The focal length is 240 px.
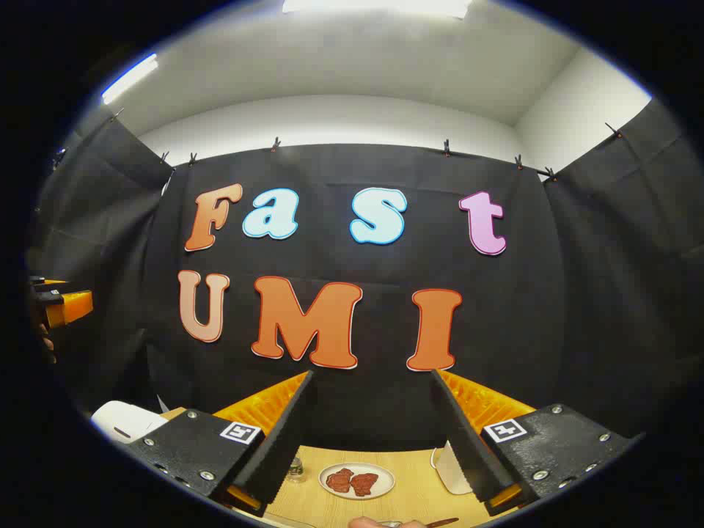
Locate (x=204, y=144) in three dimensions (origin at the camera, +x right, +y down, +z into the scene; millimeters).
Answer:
(-1155, -1031, 1310)

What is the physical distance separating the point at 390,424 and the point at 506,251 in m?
0.80

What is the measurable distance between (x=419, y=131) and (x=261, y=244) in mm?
1552

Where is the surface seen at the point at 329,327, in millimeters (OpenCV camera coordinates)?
(-71, 220, 698)

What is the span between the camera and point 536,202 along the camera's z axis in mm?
753

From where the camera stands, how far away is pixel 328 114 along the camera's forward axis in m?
1.44

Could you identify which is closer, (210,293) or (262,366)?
(262,366)

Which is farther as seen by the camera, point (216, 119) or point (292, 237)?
point (216, 119)

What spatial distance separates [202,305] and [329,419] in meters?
0.68

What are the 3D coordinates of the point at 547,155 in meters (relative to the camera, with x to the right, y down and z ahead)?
(1.736, -1.159, 1.347)

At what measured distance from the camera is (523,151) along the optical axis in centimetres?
153.9

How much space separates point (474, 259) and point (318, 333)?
1.911ft

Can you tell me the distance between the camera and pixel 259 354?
2.307ft

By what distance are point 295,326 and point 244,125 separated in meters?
1.70

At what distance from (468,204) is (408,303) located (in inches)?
18.98

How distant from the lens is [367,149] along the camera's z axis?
90.5 centimetres

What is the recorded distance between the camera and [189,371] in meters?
0.74

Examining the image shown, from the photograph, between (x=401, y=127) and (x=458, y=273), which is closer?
(x=458, y=273)

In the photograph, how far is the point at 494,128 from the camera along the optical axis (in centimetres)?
161.5

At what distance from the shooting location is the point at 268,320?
72.6 centimetres

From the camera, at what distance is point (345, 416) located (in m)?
0.62
